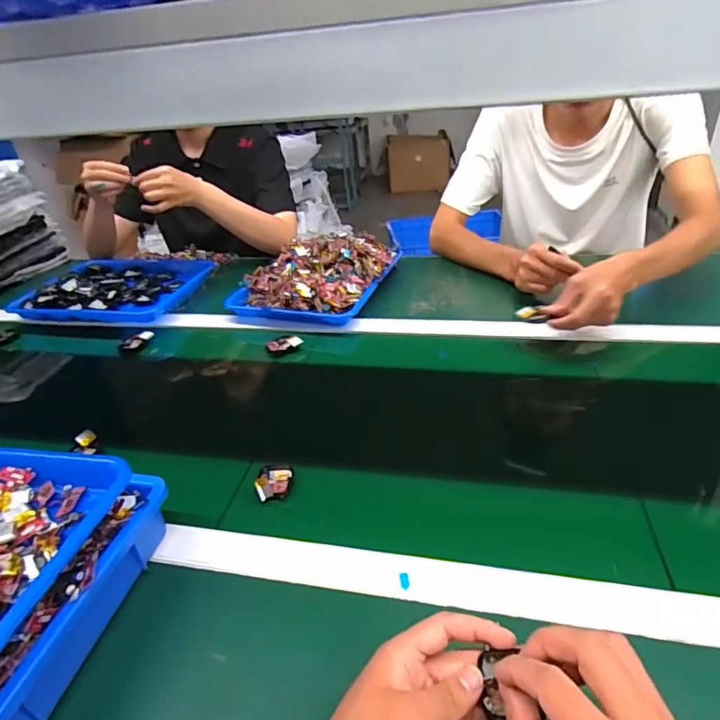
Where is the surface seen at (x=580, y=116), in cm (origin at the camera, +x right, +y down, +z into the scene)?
(37.9, -41.7, 84.1)

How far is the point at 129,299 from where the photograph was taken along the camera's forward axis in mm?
901

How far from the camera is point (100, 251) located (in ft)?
3.551

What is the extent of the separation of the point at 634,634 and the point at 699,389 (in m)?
0.825

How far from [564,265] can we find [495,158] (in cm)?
34.2

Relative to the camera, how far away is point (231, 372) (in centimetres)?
128.5

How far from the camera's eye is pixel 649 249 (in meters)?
0.688

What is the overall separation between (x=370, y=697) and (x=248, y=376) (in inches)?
43.39

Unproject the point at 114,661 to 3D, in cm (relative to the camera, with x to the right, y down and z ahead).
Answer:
(-19.9, 24.4, 39.7)

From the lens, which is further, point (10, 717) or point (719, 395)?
point (719, 395)

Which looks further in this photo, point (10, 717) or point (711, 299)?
point (711, 299)

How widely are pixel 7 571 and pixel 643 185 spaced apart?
1102mm

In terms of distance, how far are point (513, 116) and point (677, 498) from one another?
881mm

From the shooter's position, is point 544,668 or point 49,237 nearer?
point 544,668

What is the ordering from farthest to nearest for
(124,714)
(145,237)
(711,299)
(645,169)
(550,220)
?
(711,299) → (145,237) → (550,220) → (645,169) → (124,714)

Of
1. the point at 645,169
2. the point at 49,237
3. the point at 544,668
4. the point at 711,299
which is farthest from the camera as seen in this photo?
the point at 711,299

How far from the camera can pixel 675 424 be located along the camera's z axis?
106.8 cm

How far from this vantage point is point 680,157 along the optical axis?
82.0 centimetres

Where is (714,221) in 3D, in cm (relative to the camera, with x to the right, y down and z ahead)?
(55.1, -21.5, 76.4)

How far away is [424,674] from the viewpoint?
31.4 centimetres

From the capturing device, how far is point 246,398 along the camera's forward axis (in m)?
1.357

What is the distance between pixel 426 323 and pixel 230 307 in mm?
335

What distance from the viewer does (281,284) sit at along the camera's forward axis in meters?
0.826
